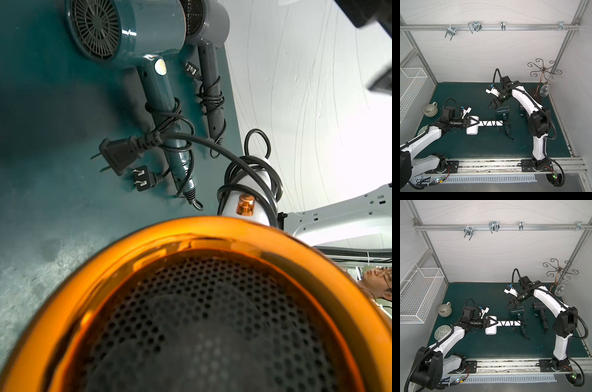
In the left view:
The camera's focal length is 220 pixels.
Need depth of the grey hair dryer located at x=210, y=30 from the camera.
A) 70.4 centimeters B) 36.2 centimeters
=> B)
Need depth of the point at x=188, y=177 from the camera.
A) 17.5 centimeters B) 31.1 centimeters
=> B)
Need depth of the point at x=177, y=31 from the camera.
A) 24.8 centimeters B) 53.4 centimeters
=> A)
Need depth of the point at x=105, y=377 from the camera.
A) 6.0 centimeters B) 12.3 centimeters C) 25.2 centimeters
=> A)
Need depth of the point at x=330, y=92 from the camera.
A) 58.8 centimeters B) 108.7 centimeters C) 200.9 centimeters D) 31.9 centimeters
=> A)
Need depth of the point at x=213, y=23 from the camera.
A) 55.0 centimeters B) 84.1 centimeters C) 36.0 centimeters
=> C)
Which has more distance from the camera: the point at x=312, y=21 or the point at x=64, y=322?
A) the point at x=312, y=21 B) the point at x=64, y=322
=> A)
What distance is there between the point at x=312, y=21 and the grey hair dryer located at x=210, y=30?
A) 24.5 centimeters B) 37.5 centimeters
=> B)
